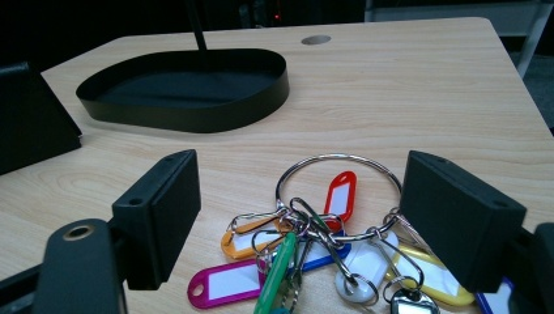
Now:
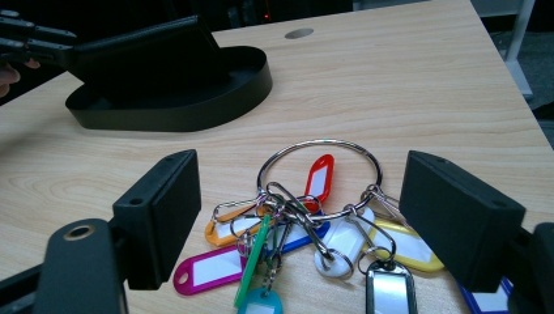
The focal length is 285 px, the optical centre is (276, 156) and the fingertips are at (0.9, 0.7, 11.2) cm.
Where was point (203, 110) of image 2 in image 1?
[219, 113]
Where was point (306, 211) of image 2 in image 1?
[328, 230]
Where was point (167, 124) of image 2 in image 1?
[180, 123]
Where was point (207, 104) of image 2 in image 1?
[224, 107]
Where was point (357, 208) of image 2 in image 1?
[381, 232]
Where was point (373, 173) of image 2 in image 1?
[395, 194]
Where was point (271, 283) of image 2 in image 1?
[293, 305]
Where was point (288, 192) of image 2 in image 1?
[311, 210]
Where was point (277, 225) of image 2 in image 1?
[298, 242]
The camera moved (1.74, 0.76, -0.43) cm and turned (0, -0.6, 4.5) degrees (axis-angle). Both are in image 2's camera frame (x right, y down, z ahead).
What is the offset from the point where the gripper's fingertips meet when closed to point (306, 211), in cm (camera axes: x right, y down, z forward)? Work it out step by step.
Same point in image 1: (328, 230)
Lens distortion: small
Corrected for the turn = (328, 230) rotated by (0, 0.6, -4.5) degrees = (337, 226)
Disparity in x = 337 - 306 = 31 px
Pixels from centre = 337 - 276 = 61 px
Depth = (focal length · move right - pixels from centre · move ahead) / disparity = (285 · 1.74 - 61 · (-0.43)) / 31 = (495.9 - (-26.23)) / 31 = 522.13 / 31 = 16.8 cm
Right of the camera = (x - centre x) · depth / focal length = (306 - 276) · 16.8 / 285 = 1.8 cm
Down from the camera = (y - centre y) · depth / focal length = (211 - 156) · 16.8 / 285 = 3.2 cm
Offset = (right, down, depth) - fingertips = (1.8, 3.2, 16.8) - (0.9, 0.7, 11.2) = (0.9, 2.5, 5.6) cm
Is that point where the fingertips would close? no
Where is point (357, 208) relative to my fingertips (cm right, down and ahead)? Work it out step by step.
Same point in image 1: (381, 232)
Lens distortion: small
Corrected for the turn = (381, 232) rotated by (0, 0.6, -4.5) degrees = (390, 224)
Disparity in x = 390 - 357 = 33 px
Pixels from centre = 390 - 276 = 114 px
Depth = (focal length · move right - pixels from centre · move ahead) / disparity = (285 · 1.74 - 114 · (-0.43)) / 33 = (495.9 - (-49.02)) / 33 = 544.92 / 33 = 16.5 cm
Right of the camera = (x - centre x) · depth / focal length = (357 - 276) · 16.5 / 285 = 4.7 cm
Down from the camera = (y - centre y) · depth / focal length = (208 - 156) · 16.5 / 285 = 3.0 cm
Offset = (right, down, depth) - fingertips = (4.7, 3.0, 16.5) - (0.9, 0.7, 11.2) = (3.8, 2.3, 5.3) cm
Is that point where the fingertips would close? no
